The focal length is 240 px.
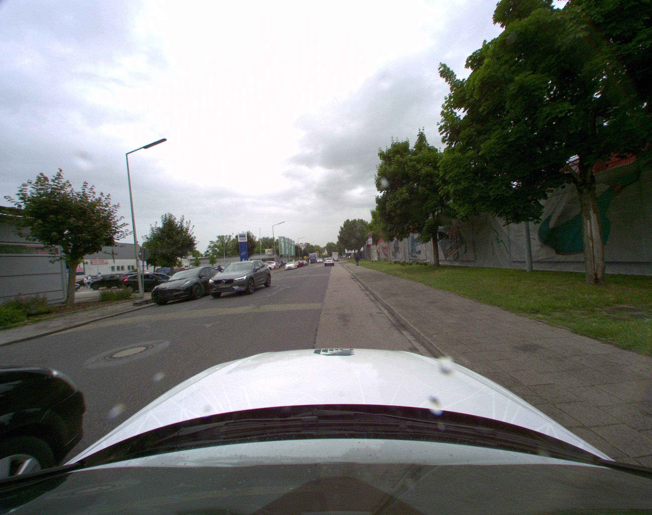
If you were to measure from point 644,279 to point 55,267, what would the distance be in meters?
26.0

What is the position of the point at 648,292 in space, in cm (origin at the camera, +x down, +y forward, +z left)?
(77, 515, -672)

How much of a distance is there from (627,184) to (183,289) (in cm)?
1638

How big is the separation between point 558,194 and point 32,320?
20.8m

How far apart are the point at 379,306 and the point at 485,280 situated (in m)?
4.44

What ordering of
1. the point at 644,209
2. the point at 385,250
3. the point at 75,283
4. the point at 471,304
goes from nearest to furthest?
1. the point at 471,304
2. the point at 644,209
3. the point at 75,283
4. the point at 385,250

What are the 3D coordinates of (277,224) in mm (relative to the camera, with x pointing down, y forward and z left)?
(-5894, 46268, 10147)

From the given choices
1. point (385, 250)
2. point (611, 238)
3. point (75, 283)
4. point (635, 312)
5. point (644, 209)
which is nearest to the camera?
point (635, 312)

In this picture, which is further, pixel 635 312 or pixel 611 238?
pixel 611 238

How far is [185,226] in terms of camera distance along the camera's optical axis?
22211 millimetres

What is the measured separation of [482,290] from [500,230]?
7.84m

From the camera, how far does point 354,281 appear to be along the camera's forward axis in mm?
15644

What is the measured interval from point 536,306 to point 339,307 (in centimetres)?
469

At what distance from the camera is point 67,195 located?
1139cm

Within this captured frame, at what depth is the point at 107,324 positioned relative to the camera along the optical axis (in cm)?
752

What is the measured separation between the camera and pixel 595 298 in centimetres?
515

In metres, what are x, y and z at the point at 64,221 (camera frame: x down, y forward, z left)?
(-1.61, 11.62, 12.69)

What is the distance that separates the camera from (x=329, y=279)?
1765 cm

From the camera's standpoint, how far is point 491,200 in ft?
24.0

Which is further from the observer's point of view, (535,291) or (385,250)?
(385,250)

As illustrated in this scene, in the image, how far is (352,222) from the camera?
195 ft

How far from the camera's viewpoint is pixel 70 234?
11941 mm
